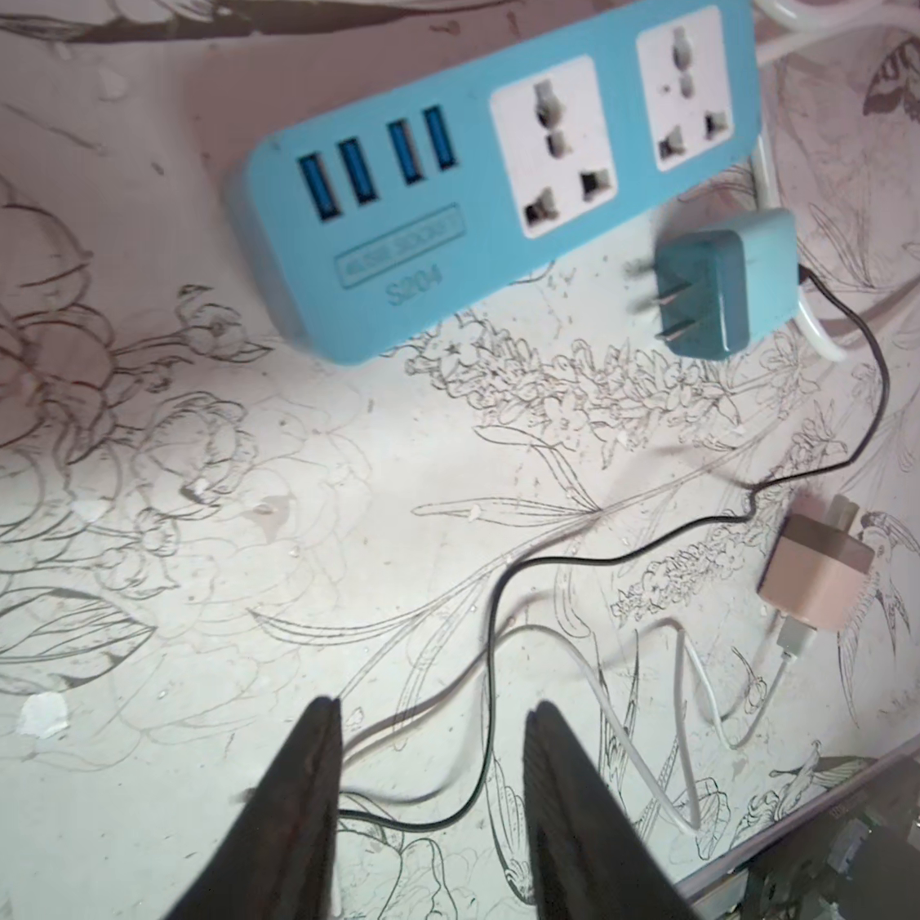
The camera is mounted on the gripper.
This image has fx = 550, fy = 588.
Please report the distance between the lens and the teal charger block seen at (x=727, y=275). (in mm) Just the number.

187

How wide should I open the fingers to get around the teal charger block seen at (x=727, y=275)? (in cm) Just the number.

5.2

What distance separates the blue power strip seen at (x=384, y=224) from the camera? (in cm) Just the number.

12.4

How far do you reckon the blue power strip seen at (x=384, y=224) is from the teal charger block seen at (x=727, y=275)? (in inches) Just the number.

5.0

